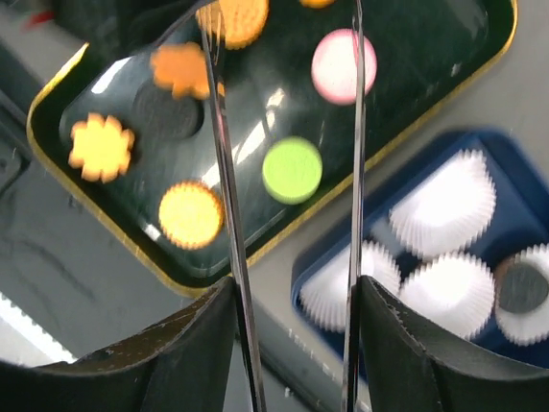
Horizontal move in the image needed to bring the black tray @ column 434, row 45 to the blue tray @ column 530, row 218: right.
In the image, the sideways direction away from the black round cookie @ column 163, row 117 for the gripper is right.
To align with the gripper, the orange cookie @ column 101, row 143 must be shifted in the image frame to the right.
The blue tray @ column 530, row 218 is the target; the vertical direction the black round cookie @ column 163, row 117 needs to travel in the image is down.
